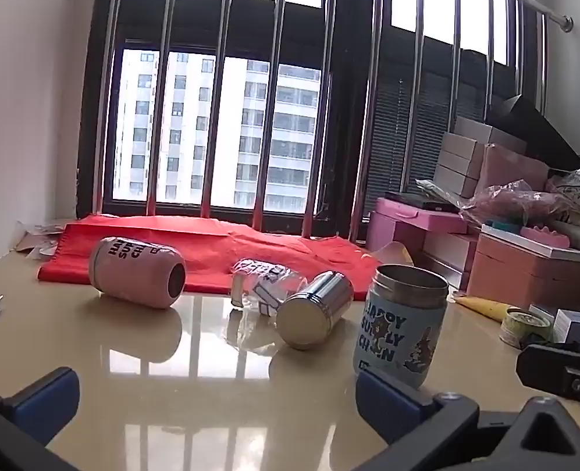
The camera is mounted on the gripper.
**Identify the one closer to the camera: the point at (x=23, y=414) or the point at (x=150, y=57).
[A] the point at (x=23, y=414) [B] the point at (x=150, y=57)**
[A]

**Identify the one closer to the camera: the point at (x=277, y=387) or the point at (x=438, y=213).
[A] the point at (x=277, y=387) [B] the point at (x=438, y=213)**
[A]

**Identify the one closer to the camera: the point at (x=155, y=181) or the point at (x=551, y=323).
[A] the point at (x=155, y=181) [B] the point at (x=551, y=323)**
[B]

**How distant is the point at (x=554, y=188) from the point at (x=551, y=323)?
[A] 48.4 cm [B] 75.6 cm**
[A]

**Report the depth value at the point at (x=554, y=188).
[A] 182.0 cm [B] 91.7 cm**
[B]

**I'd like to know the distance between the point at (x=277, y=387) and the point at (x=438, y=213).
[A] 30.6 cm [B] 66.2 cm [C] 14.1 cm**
[B]

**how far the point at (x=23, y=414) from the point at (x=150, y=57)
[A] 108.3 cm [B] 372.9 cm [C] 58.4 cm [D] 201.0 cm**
[A]

